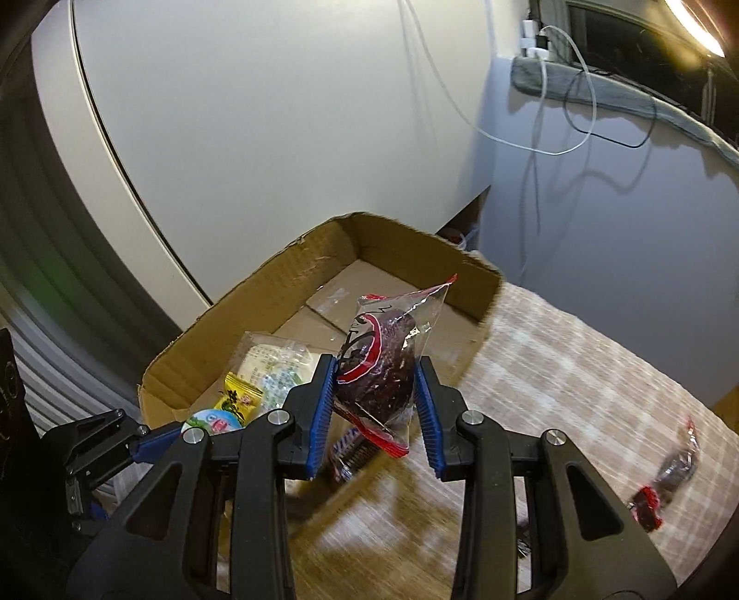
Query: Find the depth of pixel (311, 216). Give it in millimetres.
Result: 310 millimetres.
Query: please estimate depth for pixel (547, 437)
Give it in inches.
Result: 2.5 inches.
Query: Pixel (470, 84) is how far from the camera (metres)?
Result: 0.389 metres.
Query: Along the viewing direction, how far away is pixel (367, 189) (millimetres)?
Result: 351 millimetres.
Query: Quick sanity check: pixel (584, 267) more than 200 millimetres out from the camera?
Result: Yes.
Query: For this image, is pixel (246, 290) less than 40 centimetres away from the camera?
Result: Yes.
